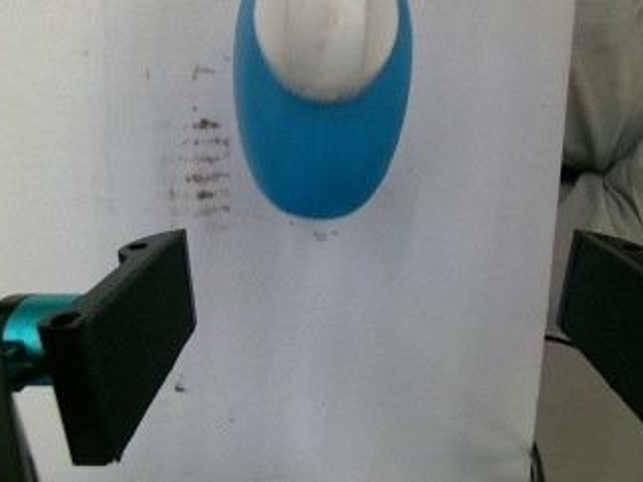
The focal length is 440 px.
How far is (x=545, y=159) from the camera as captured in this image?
288 mm

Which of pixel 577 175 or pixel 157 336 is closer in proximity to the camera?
pixel 157 336

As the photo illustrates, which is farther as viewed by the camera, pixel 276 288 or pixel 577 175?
pixel 577 175

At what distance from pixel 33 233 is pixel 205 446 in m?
0.186

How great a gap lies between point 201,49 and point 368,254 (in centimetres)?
16.9

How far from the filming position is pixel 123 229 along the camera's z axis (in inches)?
11.44

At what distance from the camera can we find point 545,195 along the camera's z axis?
29.1 centimetres

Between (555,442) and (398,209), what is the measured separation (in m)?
1.020

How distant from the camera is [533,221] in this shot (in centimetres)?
29.3

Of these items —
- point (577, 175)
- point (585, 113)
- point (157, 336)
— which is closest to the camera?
point (157, 336)

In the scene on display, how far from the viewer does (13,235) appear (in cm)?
29.0

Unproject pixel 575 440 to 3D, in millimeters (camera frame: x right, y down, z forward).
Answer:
(610, 480, 1017)

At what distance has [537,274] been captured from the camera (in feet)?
0.977

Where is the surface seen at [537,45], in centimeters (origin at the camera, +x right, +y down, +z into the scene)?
(14.2, -12.9, 28.0)

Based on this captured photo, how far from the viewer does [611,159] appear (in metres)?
0.450

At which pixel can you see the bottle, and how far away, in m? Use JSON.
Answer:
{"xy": [324, 129], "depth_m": 0.113}

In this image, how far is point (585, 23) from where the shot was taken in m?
0.391

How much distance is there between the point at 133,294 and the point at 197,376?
24.6 cm
